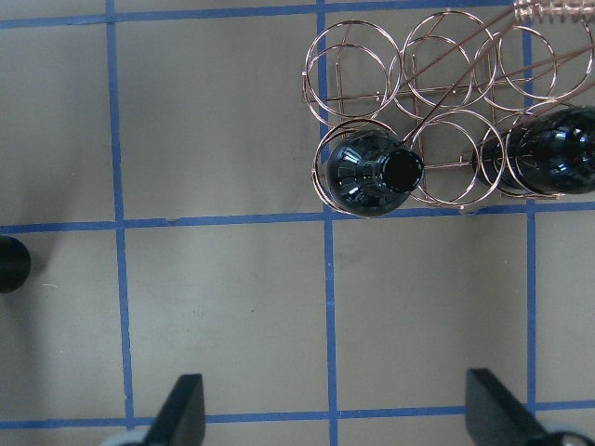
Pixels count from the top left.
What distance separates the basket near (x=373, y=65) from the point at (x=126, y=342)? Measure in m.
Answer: 0.44
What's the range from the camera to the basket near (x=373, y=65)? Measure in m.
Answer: 0.50
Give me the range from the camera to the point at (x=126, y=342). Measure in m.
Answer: 0.51
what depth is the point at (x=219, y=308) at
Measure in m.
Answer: 0.51
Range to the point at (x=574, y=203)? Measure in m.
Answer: 0.50
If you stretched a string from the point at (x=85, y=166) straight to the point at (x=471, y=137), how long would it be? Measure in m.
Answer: 0.45
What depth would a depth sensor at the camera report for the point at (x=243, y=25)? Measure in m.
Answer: 0.49
